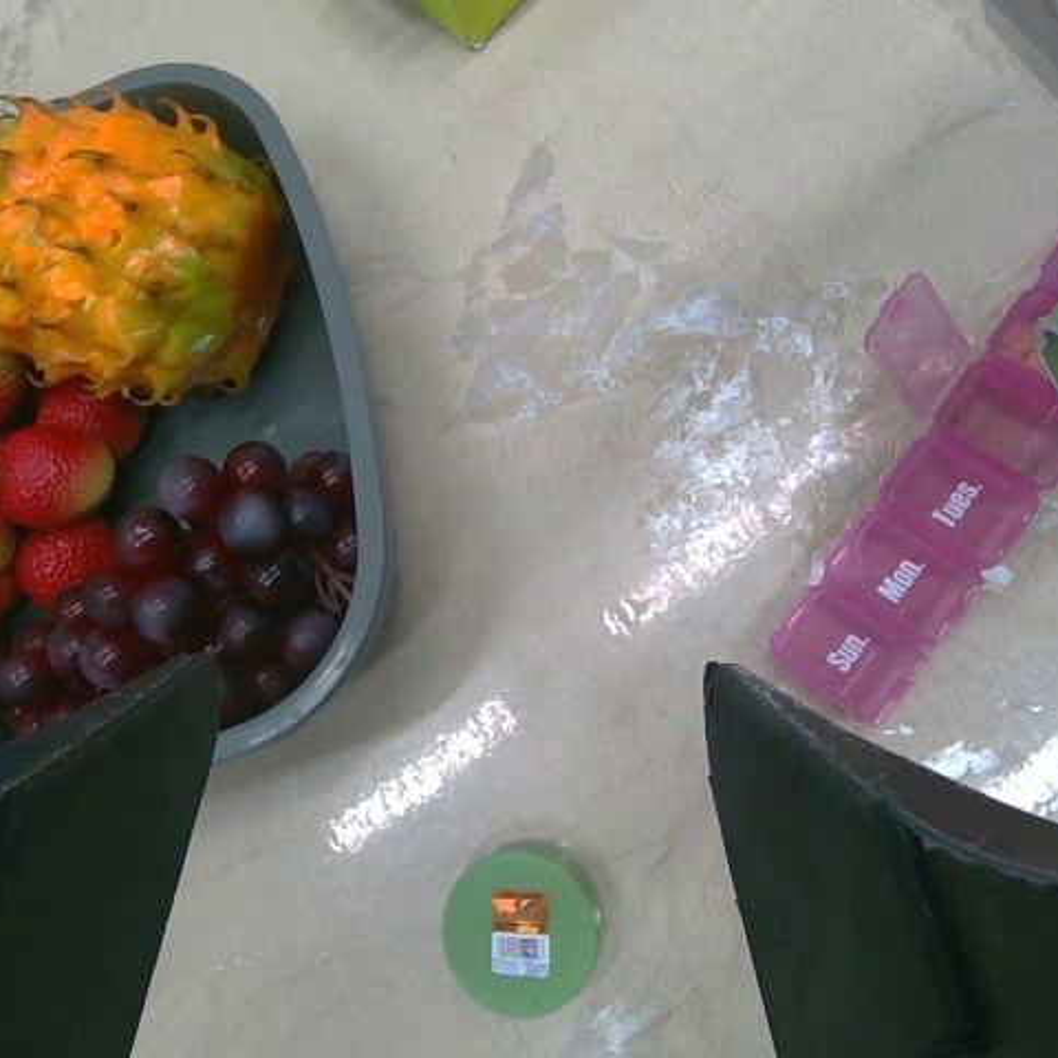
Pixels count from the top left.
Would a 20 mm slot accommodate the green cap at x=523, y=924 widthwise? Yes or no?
No.

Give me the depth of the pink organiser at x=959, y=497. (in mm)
254

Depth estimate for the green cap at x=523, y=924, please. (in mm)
264

